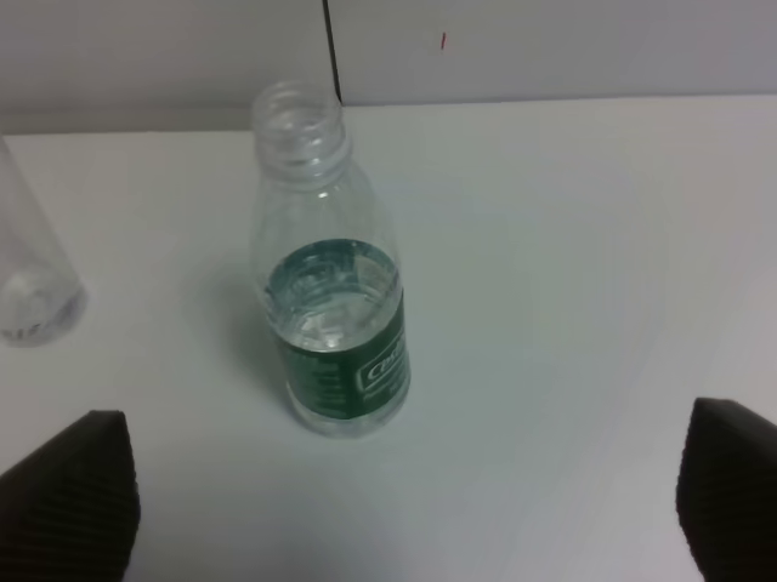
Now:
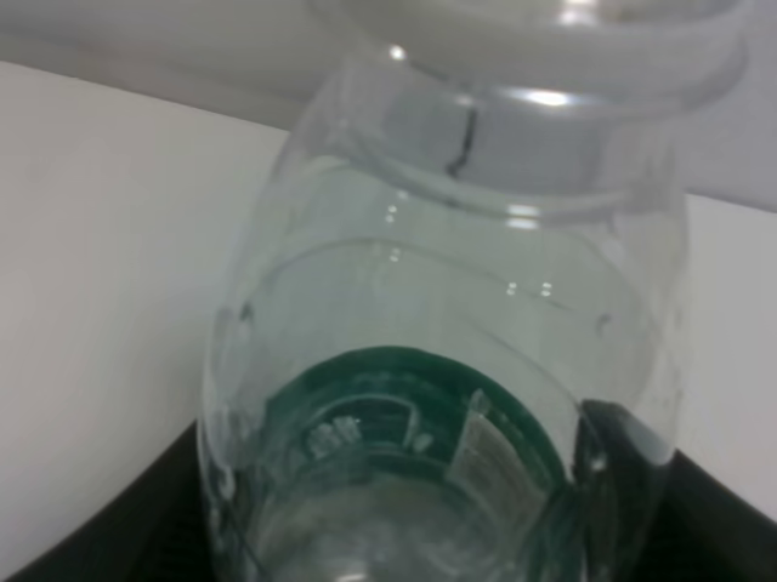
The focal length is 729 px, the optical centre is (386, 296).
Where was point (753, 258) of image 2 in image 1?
[520, 132]
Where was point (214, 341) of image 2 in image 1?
[225, 265]
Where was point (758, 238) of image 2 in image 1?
[523, 117]
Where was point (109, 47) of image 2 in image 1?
[86, 98]
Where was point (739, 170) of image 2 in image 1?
[502, 78]
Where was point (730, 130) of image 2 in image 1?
[488, 57]
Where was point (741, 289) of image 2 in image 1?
[513, 153]
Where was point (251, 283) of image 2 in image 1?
[233, 228]
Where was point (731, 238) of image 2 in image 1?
[507, 122]
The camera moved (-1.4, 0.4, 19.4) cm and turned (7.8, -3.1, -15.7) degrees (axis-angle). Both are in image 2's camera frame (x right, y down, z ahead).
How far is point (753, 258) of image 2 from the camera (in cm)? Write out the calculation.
Match in image 1: (520, 132)
Lens distortion: small
Corrected for the turn = (520, 132) rotated by (-7.8, 3.1, 15.7) degrees = (584, 278)
Shift in x = 584 - 753 = -169 px
Pixels from centre = 584 - 386 = 198 px
Depth = (focal length * move right - pixels from centre * move ahead) / shift = (729 * (-1.4) - 198 * 19.4) / (-169) = (-1020.6 - 3841.2) / (-169) = -4861.8 / (-169) = 28.8 cm
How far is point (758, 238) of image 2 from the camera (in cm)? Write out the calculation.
Match in image 1: (523, 117)
Lens distortion: small
Corrected for the turn = (523, 117) rotated by (-7.8, 3.1, 15.7) degrees = (591, 265)
Shift in x = 591 - 758 = -167 px
Pixels from centre = 591 - 386 = 205 px
Depth = (focal length * move right - pixels from centre * move ahead) / shift = (729 * (-1.4) - 205 * 19.4) / (-167) = (-1020.6 - 3977) / (-167) = -4997.6 / (-167) = 29.9 cm
